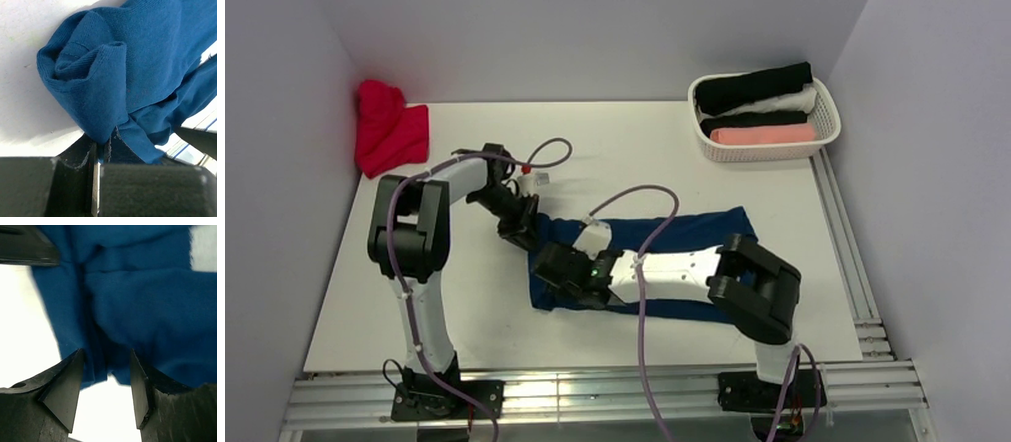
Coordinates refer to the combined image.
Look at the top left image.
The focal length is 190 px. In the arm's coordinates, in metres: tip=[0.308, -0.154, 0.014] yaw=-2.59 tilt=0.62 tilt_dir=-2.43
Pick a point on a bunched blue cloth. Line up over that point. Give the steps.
Bunched blue cloth: at (118, 68)
Going straight down, the gripper lands at: (99, 119)
Offset right in the image ≈ -0.003 m
Offset up in the image ≈ 0.066 m
Image right, in the arm's axes = (cos(yaw), sin(yaw)) = (cos(-2.59), sin(-2.59)) = (-0.852, -0.524)
Image up, in the arm's axes = (-sin(yaw), cos(yaw)) = (0.524, -0.852)
Move = offset right × image right + offset up × image up = -0.003 × (-0.852, -0.524) + 0.066 × (0.524, -0.852) = (0.037, -0.055) m
Goal = tip + move = (0.308, -0.154) + (0.037, -0.055) = (0.345, -0.209) m
Length of the move = √(0.037² + (-0.055)²) = 0.066 m
Lined up already (within 0.02 m)? 0.066 ≥ 0.02, so no
